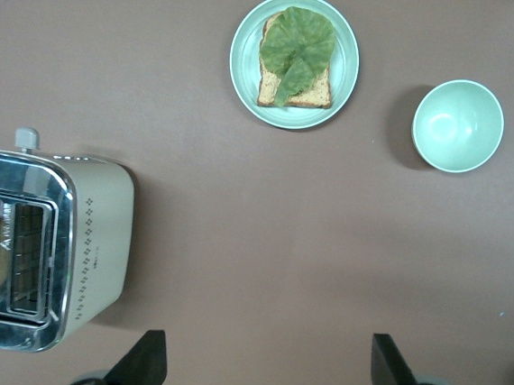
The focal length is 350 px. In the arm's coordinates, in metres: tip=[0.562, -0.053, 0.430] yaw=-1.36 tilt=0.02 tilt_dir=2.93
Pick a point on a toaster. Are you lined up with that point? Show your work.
Toaster: pixel (62, 248)
Going straight down, the gripper lands at: (287, 230)
Offset right in the picture ≈ -0.273 m
Offset up in the picture ≈ 0.007 m, after correcting for the viewing angle (in raw pixels, the point is below the landing spot)
Picture right, in the arm's axes = (cos(yaw), sin(yaw)) = (cos(-1.36), sin(-1.36)) = (0.209, -0.978)
Picture up, in the arm's axes = (-sin(yaw), cos(yaw)) = (0.978, 0.209)
Move = offset right × picture right + offset up × picture up = -0.273 × (0.209, -0.978) + 0.007 × (0.978, 0.209) = (-0.050, 0.268) m
New position = tip + move = (0.562, -0.053) + (-0.050, 0.268) = (0.512, 0.215) m
Distance to move = √((-0.050)² + 0.268²) = 0.273 m
Lined up (within 0.02 m)? 0.273 ≥ 0.02, so no
